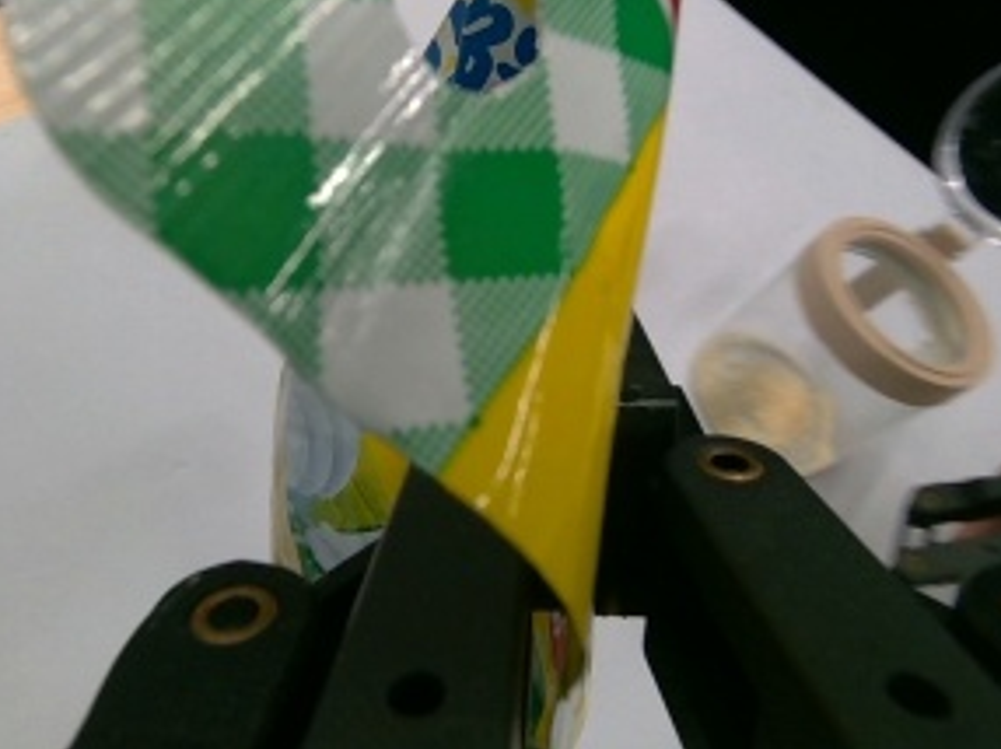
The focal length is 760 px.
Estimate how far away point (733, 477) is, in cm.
7.4
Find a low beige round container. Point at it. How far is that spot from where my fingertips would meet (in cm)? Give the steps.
Where the fingertips would meet: pixel (543, 346), depth ≈ 11.2 cm
Low beige round container: pixel (855, 344), depth ≈ 27.5 cm
Ahead = object depth - fingertip depth = 27.5 - 11.2 = 16.3 cm
Right of the fingertips ≈ 12.8 cm
Down from the fingertips ≈ 0.2 cm
Distance = √(ahead² + right² + down²) = √(16.3² + 12.8² + 0.2²) = 20.7 cm
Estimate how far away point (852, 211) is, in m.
0.477
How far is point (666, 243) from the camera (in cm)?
40.3
